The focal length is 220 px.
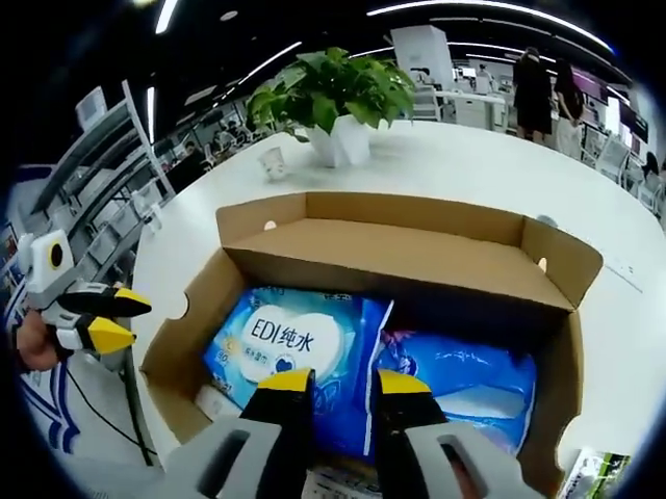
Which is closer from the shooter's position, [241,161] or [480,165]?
[480,165]

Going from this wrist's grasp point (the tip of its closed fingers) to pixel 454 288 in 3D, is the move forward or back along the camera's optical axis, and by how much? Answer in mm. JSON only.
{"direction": "back", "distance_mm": 18}

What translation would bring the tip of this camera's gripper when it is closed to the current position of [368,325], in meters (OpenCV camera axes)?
(0.005, -0.020, 0.003)

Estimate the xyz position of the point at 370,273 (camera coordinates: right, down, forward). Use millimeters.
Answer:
(17, 4, 131)

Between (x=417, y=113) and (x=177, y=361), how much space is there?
3.19m

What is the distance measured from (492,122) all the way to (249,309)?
3356mm

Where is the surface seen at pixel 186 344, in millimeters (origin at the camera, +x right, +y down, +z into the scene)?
(-147, 73, 160)

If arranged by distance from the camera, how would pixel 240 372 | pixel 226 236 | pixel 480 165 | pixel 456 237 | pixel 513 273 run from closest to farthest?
pixel 513 273
pixel 240 372
pixel 226 236
pixel 456 237
pixel 480 165

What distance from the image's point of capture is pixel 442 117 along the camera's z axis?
2314 mm

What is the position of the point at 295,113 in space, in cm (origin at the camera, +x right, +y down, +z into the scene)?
(-10.0, -32.4, 37.3)

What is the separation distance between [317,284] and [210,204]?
624mm

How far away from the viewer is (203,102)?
3.61 metres

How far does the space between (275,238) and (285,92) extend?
36.8 centimetres

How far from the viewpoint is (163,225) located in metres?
0.66

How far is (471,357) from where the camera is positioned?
0.356 ft

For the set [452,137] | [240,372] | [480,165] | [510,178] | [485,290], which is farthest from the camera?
[452,137]

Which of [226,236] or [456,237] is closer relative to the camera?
[226,236]

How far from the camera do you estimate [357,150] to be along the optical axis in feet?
1.56

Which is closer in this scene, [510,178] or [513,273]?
[513,273]

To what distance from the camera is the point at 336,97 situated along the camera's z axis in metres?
0.33

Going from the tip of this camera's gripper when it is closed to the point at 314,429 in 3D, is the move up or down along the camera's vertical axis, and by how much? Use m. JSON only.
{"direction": "down", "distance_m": 0.040}

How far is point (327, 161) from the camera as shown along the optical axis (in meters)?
0.50

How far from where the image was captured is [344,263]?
0.14m

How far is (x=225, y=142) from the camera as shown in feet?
13.60

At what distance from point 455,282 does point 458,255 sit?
0.07 metres

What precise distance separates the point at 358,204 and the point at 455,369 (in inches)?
8.86

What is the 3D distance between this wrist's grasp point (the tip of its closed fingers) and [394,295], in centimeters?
4.4
